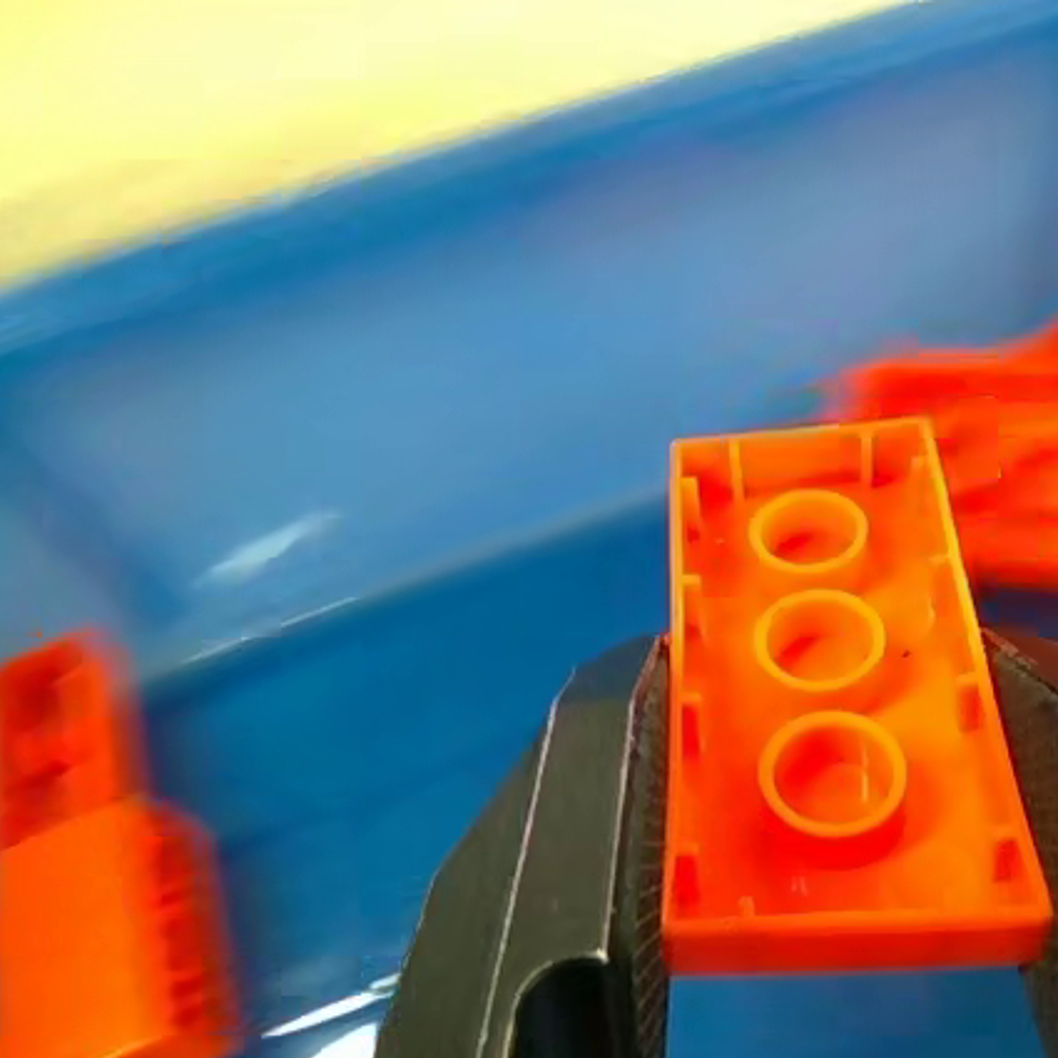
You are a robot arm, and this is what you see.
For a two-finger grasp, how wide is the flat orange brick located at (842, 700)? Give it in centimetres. 2.8
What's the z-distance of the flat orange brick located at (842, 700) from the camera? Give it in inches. 3.5
